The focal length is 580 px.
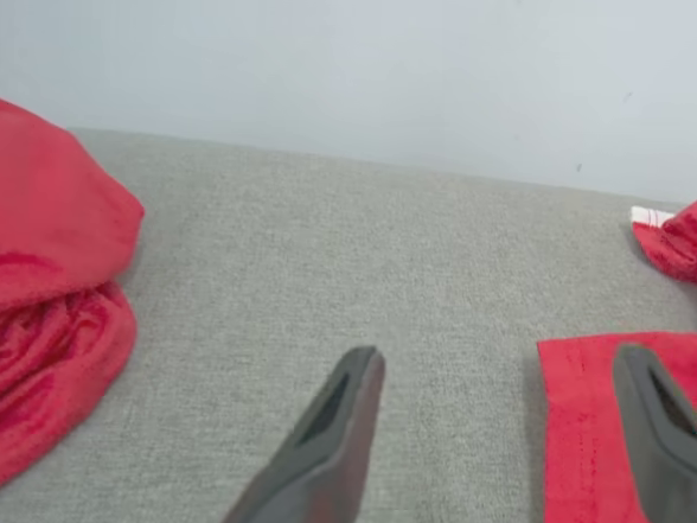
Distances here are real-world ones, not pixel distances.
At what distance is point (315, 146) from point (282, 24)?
0.402 ft

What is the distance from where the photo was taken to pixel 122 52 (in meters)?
0.628

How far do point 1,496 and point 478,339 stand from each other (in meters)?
0.166

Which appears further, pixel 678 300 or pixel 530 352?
pixel 678 300

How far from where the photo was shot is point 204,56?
2.048ft

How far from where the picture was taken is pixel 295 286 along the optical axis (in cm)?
26.3

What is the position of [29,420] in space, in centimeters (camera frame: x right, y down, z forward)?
(-9.4, 4.8, 19.3)

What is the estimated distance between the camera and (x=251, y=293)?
25.8cm

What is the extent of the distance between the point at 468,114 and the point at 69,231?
0.497m

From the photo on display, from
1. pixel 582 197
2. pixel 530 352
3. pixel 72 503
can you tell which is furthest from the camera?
pixel 582 197

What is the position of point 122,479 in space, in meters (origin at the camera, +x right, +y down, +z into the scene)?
(-0.067, 0.066, 0.186)

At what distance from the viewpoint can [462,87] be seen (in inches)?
24.56

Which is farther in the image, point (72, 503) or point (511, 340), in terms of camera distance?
point (511, 340)

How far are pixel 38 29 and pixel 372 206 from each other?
1.479 feet

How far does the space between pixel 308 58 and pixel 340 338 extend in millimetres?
448

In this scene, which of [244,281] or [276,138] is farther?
[276,138]

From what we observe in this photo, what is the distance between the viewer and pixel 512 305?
0.853 feet

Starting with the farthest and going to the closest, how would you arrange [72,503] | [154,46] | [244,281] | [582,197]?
1. [154,46]
2. [582,197]
3. [244,281]
4. [72,503]

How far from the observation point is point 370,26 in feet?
1.968

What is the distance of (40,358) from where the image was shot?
201 millimetres

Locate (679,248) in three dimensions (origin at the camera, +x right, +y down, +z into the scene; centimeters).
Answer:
(17.8, -0.9, 28.8)

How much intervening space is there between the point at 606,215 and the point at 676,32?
36.1cm

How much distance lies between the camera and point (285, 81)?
0.632m
